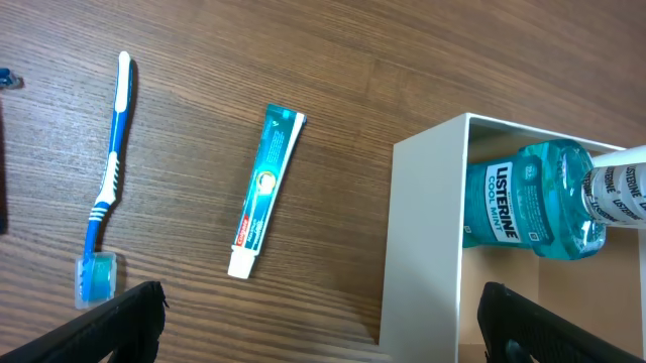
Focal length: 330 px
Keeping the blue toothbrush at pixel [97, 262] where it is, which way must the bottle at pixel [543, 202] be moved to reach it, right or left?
Left
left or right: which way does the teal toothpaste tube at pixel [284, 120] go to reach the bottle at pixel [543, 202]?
Right
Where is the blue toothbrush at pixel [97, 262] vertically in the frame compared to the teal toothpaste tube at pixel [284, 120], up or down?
Down
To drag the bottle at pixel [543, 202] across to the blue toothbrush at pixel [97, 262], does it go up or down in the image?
Down
